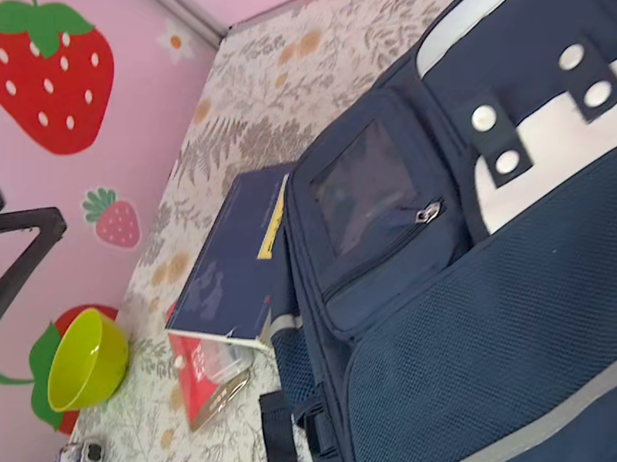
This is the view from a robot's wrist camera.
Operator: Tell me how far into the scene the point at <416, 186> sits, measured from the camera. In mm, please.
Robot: That's 359 millimeters.
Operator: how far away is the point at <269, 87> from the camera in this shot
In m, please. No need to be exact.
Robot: Maybe 0.67 meters.
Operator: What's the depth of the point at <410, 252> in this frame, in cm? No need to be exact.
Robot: It's 34 centimeters away.
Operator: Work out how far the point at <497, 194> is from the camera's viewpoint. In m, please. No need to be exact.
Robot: Approximately 0.30 meters.
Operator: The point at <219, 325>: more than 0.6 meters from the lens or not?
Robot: No.
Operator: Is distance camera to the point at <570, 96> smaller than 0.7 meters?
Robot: Yes.
